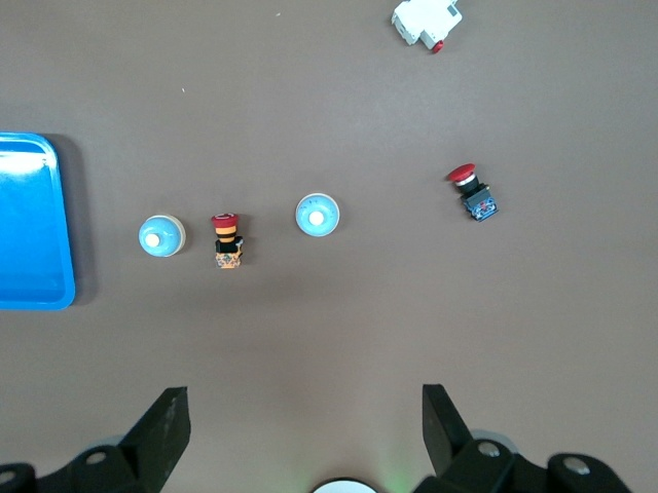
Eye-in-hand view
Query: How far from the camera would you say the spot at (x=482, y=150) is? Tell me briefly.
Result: Maybe 56.5 centimetres.
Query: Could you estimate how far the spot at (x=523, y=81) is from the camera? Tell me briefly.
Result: 54.3 centimetres, roughly.
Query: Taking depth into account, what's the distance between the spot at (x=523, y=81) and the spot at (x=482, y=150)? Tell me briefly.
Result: Roughly 10.5 centimetres.
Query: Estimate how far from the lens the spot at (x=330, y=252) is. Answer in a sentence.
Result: I'd say 60.6 centimetres.
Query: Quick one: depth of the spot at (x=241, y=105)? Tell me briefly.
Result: 56.0 centimetres from the camera.
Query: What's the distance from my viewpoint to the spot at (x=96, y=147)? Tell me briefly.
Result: About 57.8 centimetres from the camera.
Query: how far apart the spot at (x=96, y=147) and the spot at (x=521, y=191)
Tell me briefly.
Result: roughly 62.5 centimetres
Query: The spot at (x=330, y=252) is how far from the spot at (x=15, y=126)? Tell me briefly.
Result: About 49.4 centimetres, straight-line.
